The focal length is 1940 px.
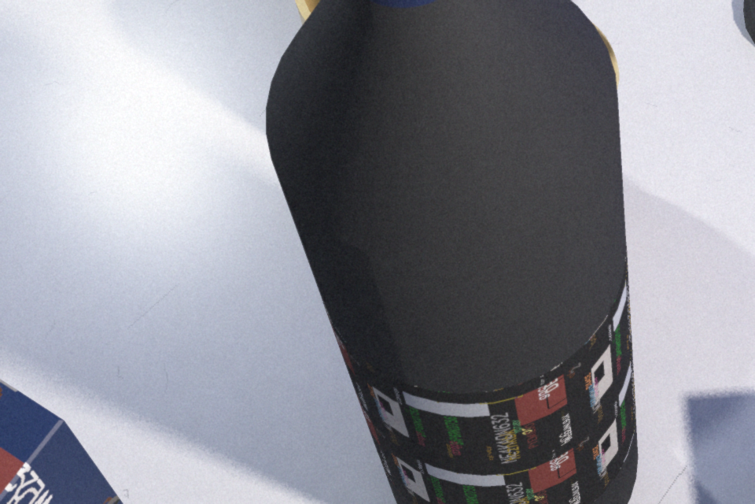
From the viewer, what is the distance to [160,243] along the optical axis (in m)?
0.747

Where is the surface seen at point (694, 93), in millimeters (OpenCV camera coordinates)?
(121, -61, 745)

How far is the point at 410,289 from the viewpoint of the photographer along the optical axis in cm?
47.7

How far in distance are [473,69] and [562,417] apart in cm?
15.6

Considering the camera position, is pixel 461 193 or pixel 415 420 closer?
pixel 461 193

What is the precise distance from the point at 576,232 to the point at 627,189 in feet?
0.842

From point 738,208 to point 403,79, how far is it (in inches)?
12.28

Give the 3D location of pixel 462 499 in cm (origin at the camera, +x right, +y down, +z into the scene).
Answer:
(2.7, 7.7, 60.4)

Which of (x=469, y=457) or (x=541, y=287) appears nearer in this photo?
(x=541, y=287)

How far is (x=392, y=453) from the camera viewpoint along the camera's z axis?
603 millimetres

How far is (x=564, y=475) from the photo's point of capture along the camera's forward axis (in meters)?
0.596

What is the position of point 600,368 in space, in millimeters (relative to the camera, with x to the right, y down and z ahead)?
(64, 33, 555)

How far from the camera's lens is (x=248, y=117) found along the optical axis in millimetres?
768

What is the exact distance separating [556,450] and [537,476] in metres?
0.015

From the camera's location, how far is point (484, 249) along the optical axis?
1.511 ft

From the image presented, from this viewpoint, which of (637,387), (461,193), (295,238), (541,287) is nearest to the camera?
(461,193)

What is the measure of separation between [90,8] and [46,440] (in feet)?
1.142

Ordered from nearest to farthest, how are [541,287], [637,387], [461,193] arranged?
[461,193]
[541,287]
[637,387]

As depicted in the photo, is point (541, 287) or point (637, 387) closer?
point (541, 287)

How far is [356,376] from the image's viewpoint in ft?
1.854

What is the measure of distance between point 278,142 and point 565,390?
123 mm

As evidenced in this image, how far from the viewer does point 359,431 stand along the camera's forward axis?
69.8 centimetres

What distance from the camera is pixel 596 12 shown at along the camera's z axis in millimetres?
769
